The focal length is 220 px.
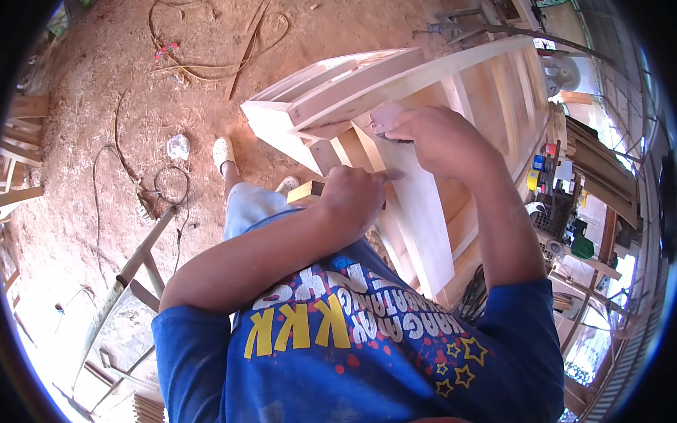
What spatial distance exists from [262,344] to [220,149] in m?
1.098

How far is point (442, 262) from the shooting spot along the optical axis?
1.721 ft

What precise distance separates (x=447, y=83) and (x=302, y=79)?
2.430ft

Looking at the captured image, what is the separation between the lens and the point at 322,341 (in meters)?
0.171

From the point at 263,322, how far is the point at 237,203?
1.371 feet

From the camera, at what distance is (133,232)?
2.884 ft

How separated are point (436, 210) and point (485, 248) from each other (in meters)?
0.207

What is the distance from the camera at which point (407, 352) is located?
0.158 meters

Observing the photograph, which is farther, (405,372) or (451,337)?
(451,337)

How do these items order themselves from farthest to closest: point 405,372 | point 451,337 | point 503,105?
point 503,105, point 451,337, point 405,372

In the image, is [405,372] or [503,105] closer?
[405,372]

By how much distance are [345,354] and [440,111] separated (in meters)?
0.277

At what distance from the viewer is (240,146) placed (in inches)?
43.56

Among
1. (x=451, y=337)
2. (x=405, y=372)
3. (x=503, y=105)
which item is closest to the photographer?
(x=405, y=372)

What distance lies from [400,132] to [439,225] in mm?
277

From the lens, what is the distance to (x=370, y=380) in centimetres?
13.6

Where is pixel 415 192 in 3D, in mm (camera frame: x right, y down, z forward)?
(147, -36, 410)

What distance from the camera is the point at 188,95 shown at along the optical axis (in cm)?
88.9

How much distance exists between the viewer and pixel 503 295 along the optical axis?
226mm

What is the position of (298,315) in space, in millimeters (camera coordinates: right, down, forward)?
(-39, 102, 200)

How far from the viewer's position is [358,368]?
14.6 cm

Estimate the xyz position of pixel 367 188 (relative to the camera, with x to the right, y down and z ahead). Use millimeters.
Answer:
(39, -30, 292)
